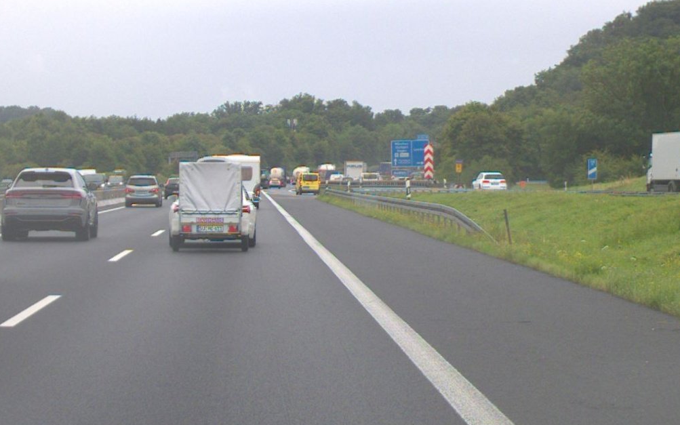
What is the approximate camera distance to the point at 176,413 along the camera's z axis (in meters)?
15.0

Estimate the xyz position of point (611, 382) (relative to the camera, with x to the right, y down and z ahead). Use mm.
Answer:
(2022, 1257, 17341)

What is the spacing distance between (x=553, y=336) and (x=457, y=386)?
5.51 m

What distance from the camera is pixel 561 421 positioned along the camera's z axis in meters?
14.6

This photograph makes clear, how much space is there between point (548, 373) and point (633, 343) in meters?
3.50

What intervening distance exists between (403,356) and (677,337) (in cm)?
395

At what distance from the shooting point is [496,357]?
19.6 meters

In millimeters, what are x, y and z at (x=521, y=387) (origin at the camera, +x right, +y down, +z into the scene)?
(1308, 1256, 16847)

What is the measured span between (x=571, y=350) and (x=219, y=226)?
1003 inches

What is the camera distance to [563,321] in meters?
24.5

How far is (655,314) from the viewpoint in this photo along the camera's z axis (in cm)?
2575

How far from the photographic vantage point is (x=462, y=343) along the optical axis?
21278 mm

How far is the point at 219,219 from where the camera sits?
149 ft

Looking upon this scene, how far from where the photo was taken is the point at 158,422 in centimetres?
1451

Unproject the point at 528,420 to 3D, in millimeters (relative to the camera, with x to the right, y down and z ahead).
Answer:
(1182, 1299, 14623)

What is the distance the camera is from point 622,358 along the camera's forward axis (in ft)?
64.6
